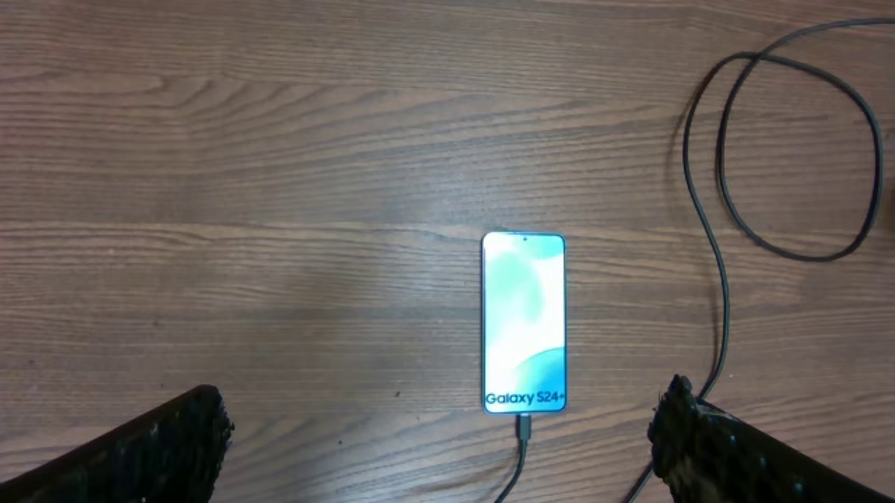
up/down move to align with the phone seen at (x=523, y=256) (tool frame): down: 11 cm
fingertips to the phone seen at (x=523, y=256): 31 cm
